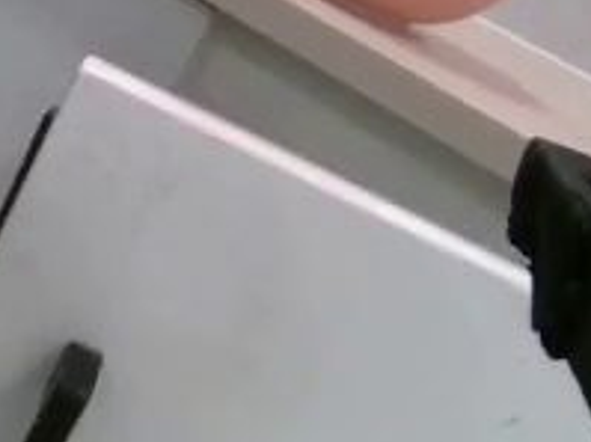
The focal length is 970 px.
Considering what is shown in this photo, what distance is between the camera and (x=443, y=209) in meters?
0.395

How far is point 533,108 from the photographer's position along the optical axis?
463 millimetres

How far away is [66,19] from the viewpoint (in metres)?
0.442

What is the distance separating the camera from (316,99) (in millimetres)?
402

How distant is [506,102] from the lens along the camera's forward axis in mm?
435

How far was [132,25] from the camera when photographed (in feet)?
1.409

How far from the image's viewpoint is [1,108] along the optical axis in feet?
1.527

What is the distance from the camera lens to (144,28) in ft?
1.404

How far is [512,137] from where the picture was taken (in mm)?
368
